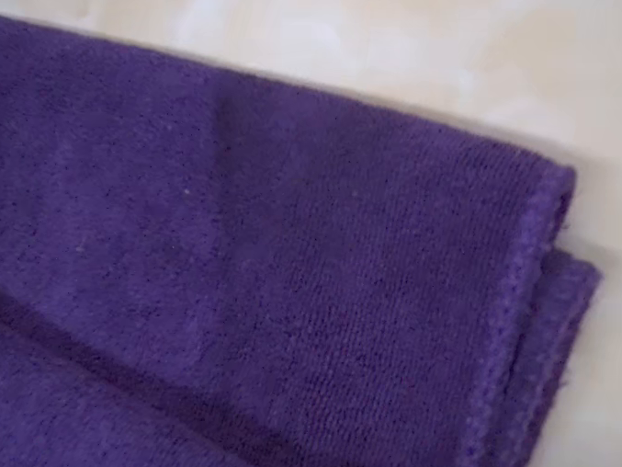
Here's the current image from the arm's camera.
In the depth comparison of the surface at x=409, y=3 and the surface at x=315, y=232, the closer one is the surface at x=315, y=232.
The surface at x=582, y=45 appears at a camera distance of 150 mm.
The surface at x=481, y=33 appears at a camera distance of 161 mm.
